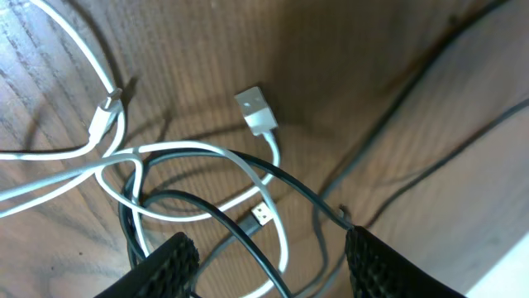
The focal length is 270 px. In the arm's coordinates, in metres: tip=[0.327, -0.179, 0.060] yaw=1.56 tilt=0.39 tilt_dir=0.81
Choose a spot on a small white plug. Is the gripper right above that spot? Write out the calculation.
Small white plug: pixel (258, 114)
Spot straight below the gripper: (228, 129)
Offset right in the picture ≈ 0.015 m
Offset up in the picture ≈ 0.008 m
Picture right, in the arm's axes = (cos(yaw), sin(yaw)) = (cos(1.56), sin(1.56)) = (0.011, 1.000)
Picture up, in the arm's axes = (-sin(yaw), cos(yaw)) = (-1.000, 0.011)
Move = offset right · picture right + offset up · picture up = 0.015 · (0.011, 1.000) + 0.008 · (-1.000, 0.011) = (-0.008, 0.015) m
New position = tip + move = (0.327, -0.179) + (-0.008, 0.015) = (0.319, -0.164) m
Distance to move = √((-0.008)² + 0.015²) = 0.017 m
Lined up (within 0.02 m)? 0.017 < 0.02, so yes
